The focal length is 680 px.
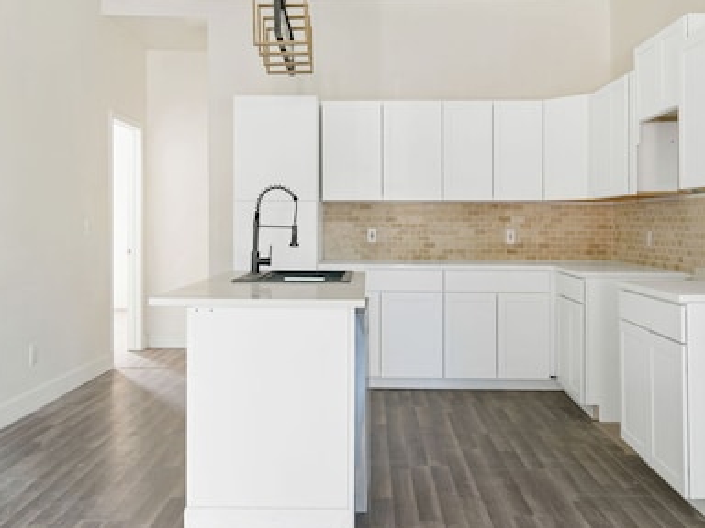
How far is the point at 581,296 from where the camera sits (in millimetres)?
4294

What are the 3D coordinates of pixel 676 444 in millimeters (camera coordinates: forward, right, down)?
(2835, 1342, 746)

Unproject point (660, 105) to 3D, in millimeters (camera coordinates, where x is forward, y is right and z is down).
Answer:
(3636, 1661, -859)

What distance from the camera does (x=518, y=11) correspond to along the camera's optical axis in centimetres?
545

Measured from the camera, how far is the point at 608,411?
164 inches

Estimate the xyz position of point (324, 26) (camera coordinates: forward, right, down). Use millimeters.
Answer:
(5502, -230, -1941)

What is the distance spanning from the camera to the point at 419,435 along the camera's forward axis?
3.94m

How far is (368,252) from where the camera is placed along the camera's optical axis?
5553 mm

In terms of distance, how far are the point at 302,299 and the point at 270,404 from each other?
0.43m

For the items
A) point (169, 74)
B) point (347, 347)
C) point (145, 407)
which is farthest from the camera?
point (169, 74)

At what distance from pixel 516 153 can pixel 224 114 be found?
7.70ft

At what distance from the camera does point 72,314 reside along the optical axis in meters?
5.03

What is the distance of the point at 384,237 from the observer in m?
5.56

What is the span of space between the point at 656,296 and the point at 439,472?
1309 millimetres

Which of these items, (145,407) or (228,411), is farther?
(145,407)

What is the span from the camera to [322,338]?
2.59 m

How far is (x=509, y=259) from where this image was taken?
5.51m

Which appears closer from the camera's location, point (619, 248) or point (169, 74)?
point (619, 248)

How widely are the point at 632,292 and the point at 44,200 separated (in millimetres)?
3700

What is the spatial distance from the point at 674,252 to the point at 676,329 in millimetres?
1759

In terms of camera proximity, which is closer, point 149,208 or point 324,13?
point 324,13

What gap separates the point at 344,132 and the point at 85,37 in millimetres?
2110

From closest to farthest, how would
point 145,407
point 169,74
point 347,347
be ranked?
1. point 347,347
2. point 145,407
3. point 169,74
